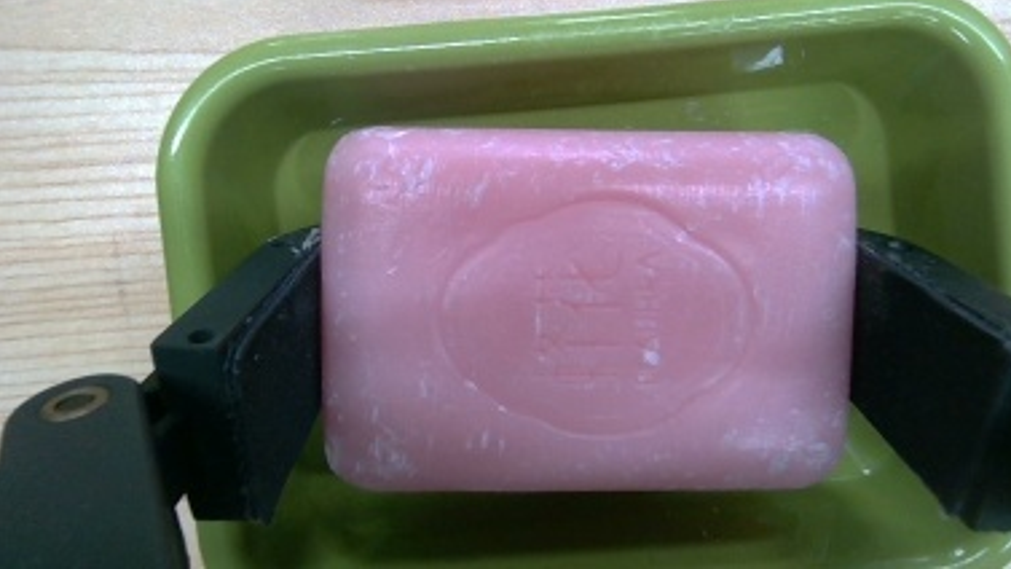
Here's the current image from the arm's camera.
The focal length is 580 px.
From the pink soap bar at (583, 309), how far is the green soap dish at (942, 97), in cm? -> roughly 6.9cm
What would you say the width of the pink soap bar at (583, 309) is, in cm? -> roughly 4.6cm
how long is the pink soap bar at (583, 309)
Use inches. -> roughly 2.7in
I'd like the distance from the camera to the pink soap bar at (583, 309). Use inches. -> roughly 2.9in
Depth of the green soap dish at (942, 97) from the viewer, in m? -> roughly 0.091m
